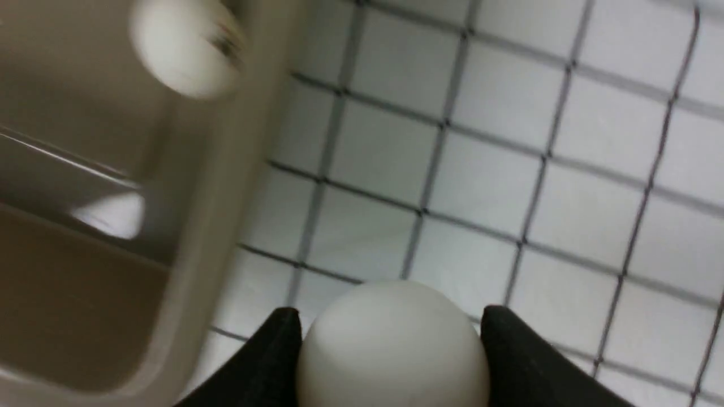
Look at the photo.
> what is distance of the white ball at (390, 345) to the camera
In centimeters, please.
approx. 9.6 centimeters
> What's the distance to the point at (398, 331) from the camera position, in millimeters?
approx. 98 millimeters
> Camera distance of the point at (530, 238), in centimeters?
approx. 23.6 centimeters
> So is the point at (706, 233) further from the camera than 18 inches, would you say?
no
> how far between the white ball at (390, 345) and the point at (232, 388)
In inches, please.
approx. 1.2 inches
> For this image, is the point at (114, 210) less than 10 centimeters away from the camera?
no
